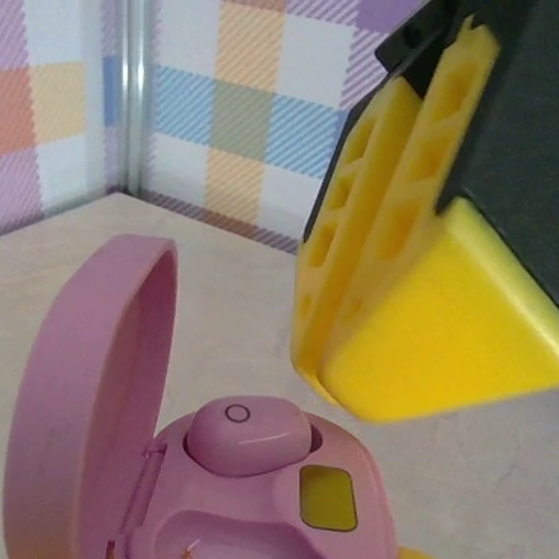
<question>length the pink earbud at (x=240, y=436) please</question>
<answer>0.020 metres</answer>
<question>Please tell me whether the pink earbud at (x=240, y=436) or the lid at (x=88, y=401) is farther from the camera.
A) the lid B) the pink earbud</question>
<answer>B</answer>
